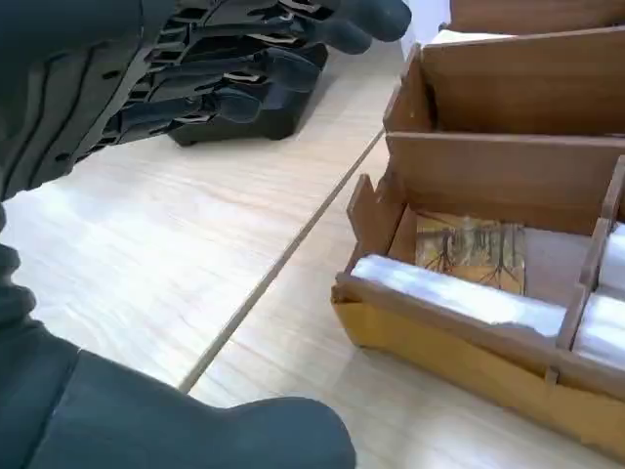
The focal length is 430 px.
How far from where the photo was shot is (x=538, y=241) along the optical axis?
0.202m

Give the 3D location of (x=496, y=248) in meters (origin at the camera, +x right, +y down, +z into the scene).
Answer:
(0.090, 0.007, 0.209)

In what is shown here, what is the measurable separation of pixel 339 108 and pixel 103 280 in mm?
286

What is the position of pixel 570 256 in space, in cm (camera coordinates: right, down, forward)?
(11.7, 1.0, 19.3)

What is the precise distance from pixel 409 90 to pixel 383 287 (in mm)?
105

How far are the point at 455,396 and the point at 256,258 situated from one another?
0.175 meters

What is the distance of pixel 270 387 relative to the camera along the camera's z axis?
244 mm

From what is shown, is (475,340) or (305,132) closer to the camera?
(475,340)

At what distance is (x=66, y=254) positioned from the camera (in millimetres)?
422

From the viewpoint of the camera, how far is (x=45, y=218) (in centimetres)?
50.1

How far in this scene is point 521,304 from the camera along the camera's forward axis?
17.4 cm

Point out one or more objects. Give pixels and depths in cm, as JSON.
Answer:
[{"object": "cards", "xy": [471, 293], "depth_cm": 18.6}]

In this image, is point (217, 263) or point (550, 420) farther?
point (217, 263)

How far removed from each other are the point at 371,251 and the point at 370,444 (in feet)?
0.312

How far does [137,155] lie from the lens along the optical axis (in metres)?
0.545

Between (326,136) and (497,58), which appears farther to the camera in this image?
(326,136)

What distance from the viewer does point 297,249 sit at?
319 mm

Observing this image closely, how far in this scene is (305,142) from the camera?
0.424 metres
